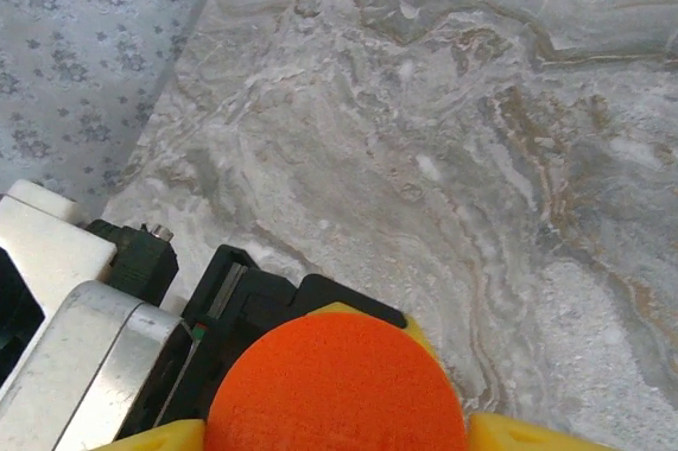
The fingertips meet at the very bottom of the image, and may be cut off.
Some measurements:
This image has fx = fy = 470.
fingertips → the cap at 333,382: 0.6 in
